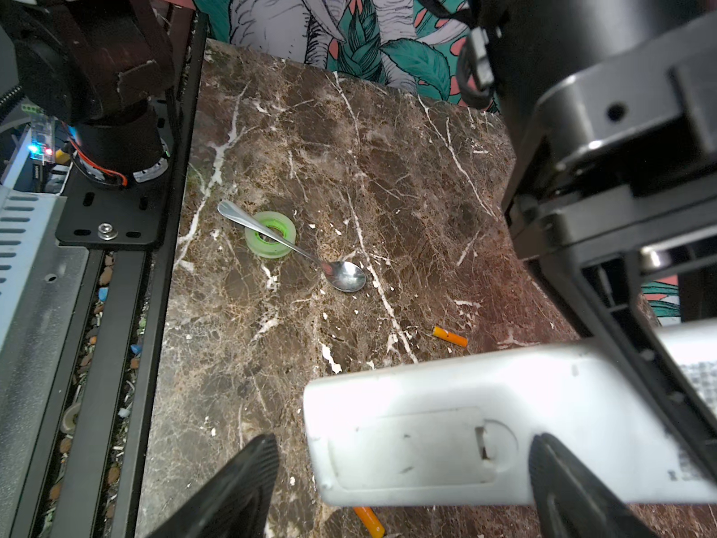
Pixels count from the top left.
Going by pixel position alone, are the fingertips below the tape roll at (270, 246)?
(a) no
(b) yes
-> (b) yes
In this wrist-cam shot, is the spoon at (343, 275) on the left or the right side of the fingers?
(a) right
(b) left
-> (b) left
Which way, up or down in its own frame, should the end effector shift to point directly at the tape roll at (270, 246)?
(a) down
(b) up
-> (a) down
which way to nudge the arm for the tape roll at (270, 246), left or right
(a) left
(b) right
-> (a) left
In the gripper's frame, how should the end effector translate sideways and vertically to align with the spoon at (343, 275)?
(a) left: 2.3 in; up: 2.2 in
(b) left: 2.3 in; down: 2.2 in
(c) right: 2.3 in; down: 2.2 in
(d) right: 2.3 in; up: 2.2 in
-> (b) left: 2.3 in; down: 2.2 in
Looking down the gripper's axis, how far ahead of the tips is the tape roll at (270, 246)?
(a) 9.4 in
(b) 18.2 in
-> (a) 9.4 in
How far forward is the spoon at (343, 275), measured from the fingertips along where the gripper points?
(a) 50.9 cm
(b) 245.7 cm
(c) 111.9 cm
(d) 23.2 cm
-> (d) 23.2 cm
